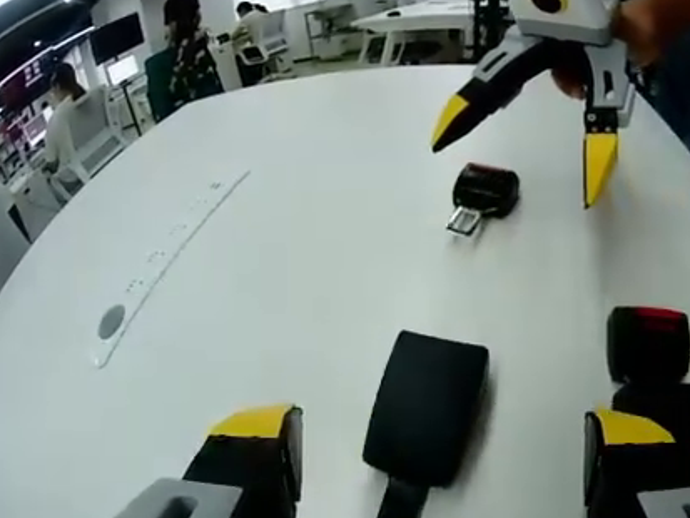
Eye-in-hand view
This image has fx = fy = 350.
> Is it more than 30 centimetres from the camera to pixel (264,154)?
yes
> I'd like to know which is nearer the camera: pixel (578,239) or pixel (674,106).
pixel (578,239)
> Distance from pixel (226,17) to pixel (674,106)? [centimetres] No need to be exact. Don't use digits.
four hundred ninety-four centimetres
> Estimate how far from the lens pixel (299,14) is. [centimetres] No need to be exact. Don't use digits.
three hundred fifty-eight centimetres
